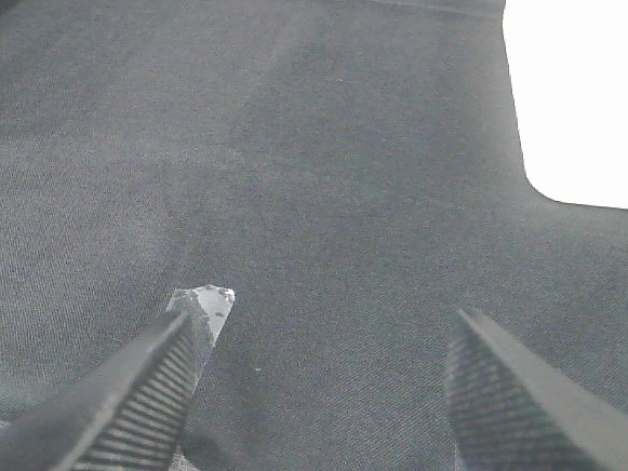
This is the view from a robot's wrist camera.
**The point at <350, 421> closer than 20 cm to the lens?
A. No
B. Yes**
A

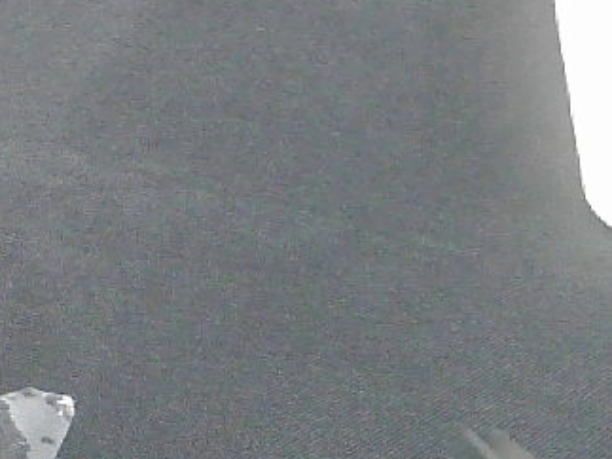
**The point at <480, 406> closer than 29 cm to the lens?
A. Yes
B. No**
B

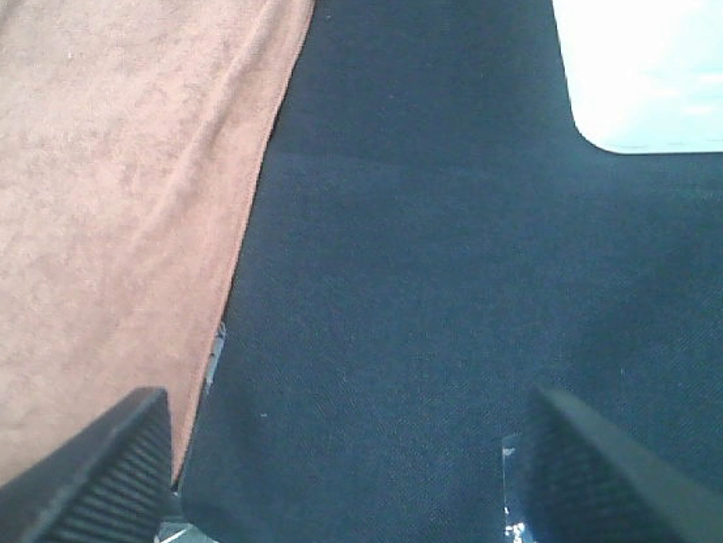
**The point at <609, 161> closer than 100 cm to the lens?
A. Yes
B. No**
A

